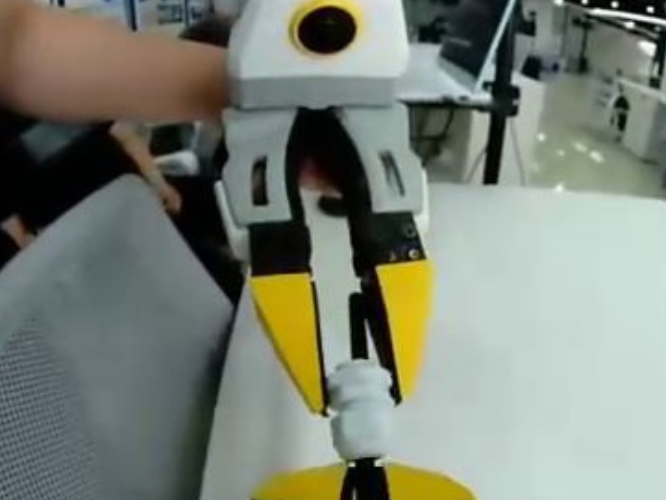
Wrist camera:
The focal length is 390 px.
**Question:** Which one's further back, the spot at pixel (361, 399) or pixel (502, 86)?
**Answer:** Pixel (502, 86).

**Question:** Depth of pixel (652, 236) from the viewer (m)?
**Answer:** Estimated at 0.482 m.

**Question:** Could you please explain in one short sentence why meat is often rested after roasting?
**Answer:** Resting helps the meat keep its juices when it is sliced.

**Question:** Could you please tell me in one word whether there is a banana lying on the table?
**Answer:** No

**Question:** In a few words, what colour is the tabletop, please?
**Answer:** White or off-white

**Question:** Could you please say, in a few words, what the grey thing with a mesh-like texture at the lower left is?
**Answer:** The back of a chair

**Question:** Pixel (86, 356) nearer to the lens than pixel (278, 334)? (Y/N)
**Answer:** N

